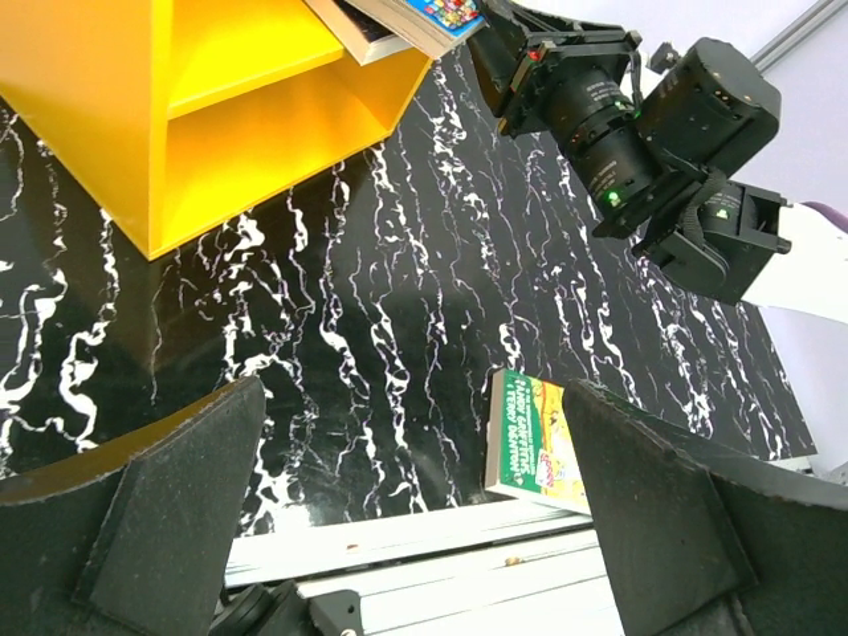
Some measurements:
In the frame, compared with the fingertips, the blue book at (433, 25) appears higher.
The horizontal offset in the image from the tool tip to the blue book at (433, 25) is 0.5 cm right.
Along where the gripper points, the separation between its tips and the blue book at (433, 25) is 31.2 cm.
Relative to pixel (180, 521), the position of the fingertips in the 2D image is higher.
